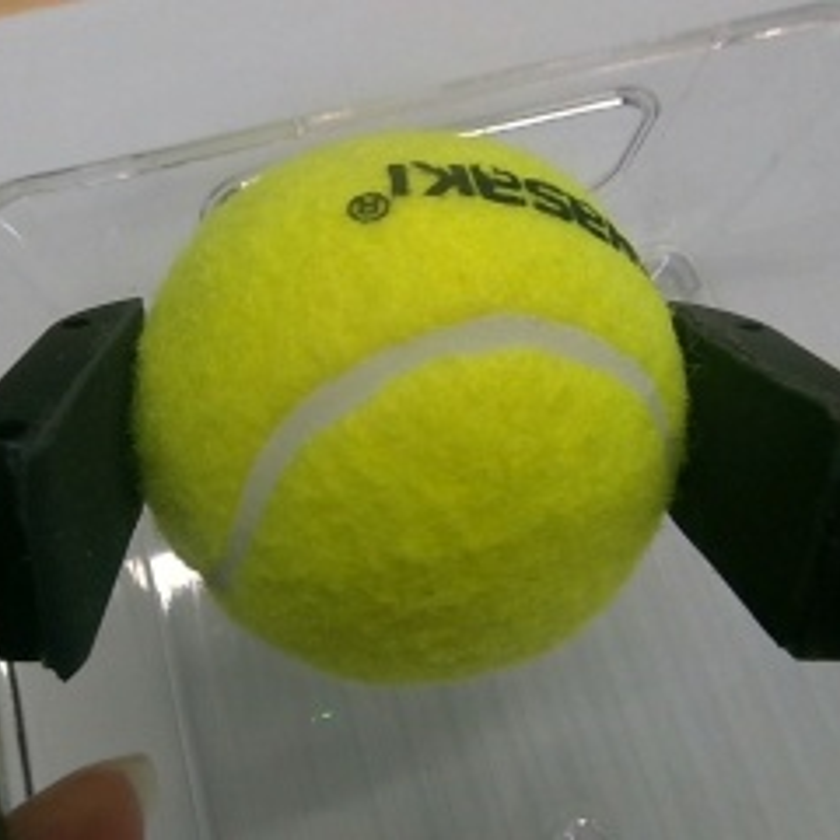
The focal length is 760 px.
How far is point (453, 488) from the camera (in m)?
0.064
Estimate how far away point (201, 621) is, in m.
0.162
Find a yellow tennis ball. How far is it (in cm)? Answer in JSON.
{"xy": [407, 404], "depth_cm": 6.1}
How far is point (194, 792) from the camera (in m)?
0.151
